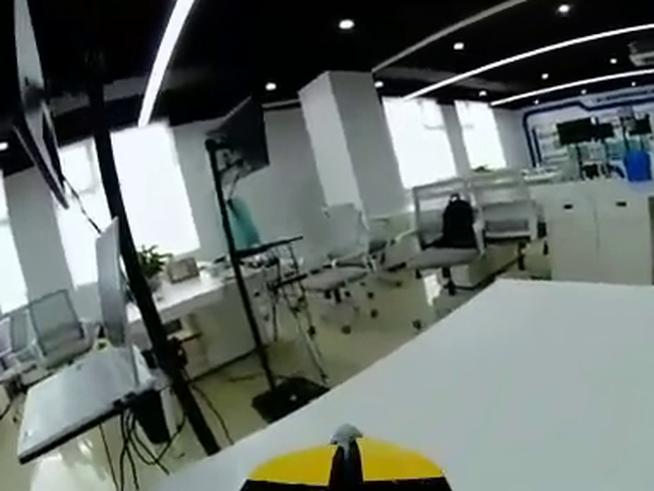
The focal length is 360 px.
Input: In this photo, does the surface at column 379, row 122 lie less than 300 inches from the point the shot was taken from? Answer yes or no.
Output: yes
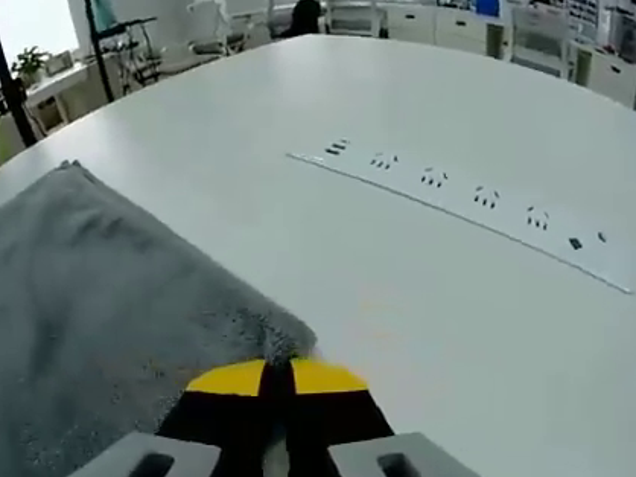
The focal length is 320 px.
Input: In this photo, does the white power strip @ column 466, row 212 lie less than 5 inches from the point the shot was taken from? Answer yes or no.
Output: no
